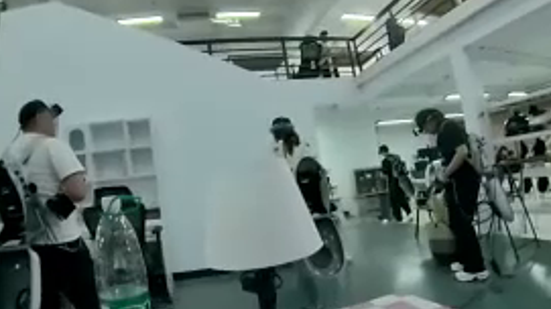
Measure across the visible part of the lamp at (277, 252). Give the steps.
Physical span ~ 14.4 cm
Opposite edges: (234, 272), (318, 235)
Apparent span = sqrt((318 - 234)**2 + (272 - 235)**2) = 92 px
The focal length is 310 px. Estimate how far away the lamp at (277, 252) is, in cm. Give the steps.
Depth = focal length * physical span / apparent span = 310 * 14.4 / 92 = 48.5 cm
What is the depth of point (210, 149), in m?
3.20
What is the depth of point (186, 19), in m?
6.43
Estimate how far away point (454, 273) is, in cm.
218.5
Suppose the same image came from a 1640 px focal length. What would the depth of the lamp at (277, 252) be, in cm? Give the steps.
Depth = focal length * physical span / apparent span = 1640 * 14.4 / 92 = 256.7 cm
